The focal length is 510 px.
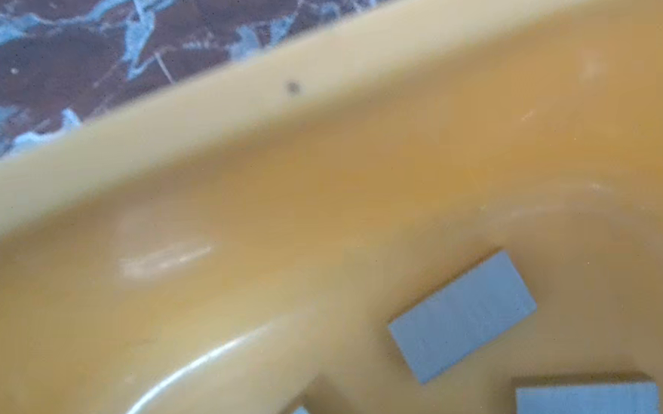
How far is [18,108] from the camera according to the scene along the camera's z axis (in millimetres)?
122

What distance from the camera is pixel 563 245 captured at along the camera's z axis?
0.09 metres

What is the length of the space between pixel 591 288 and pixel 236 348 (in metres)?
0.07

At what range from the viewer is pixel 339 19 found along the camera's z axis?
0.11 metres

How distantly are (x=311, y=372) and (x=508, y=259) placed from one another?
1.69 inches

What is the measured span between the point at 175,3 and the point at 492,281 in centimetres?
8.6

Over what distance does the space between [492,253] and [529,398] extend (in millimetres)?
26

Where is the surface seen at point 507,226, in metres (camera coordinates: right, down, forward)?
(0.035, 0.004, 0.096)

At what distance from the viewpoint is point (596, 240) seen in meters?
0.09

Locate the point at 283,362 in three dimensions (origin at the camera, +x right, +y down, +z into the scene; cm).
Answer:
(-0.8, 2.8, 10.3)

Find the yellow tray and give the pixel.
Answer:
[288, 142]

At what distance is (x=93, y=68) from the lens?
0.12 m

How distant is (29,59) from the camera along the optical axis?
0.12m

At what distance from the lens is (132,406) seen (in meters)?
0.11

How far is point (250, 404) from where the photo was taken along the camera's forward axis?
10.4 cm
